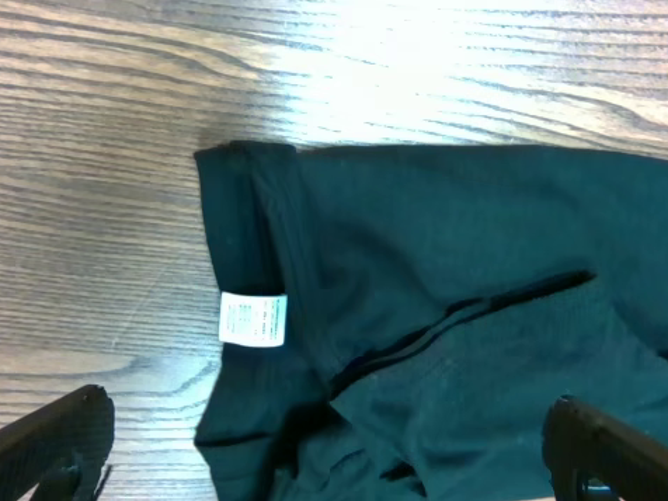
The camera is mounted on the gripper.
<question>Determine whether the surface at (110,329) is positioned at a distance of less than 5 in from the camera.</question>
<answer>no</answer>
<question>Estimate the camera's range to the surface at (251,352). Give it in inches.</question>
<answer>9.6 in</answer>
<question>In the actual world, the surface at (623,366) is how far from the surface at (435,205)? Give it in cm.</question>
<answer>15.5 cm</answer>
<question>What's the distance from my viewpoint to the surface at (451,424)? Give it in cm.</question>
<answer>26.7 cm</answer>
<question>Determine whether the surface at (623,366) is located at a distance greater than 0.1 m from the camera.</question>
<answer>yes</answer>
